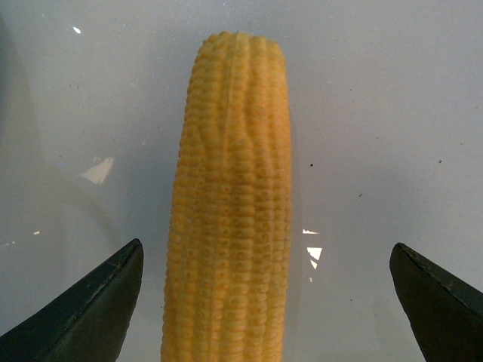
- fingertips to the corn at pixel x=234, y=189: 2.4 centimetres
